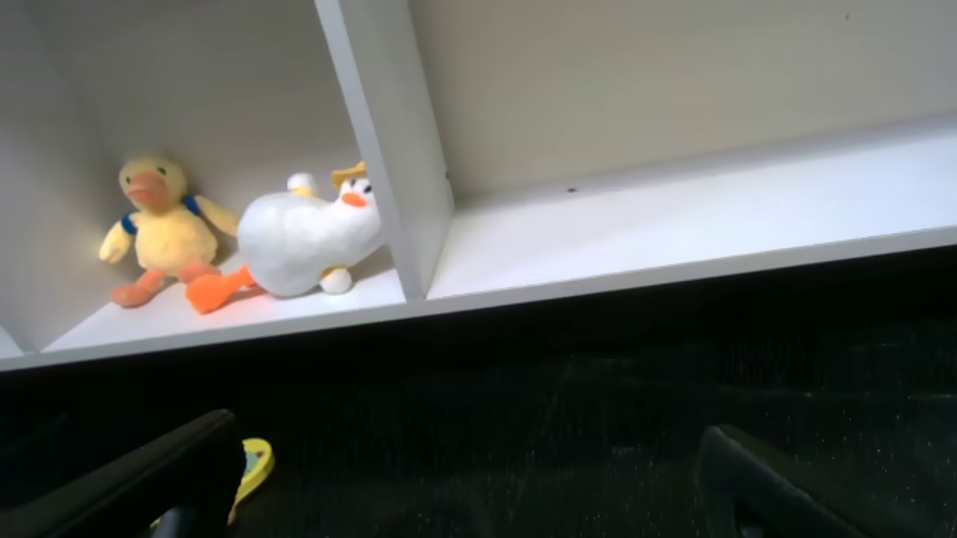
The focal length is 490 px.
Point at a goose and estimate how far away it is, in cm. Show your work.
Position in the image: (307, 239)
Edge pixels: (272, 192), (290, 294)
Size in the image = sqrt((290 - 272)**2 + (294 - 192)**2) = 104 px
Real size ~ 7.4 cm
Depth = focal length * real size / size in the image = 490 * 7.4 / 104 = 34.9 cm
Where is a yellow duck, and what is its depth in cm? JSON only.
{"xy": [150, 217], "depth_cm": 42.4}
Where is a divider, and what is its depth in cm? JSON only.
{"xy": [380, 136], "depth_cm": 27.8}
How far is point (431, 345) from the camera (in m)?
0.425
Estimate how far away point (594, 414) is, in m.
0.319
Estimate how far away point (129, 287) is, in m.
0.411
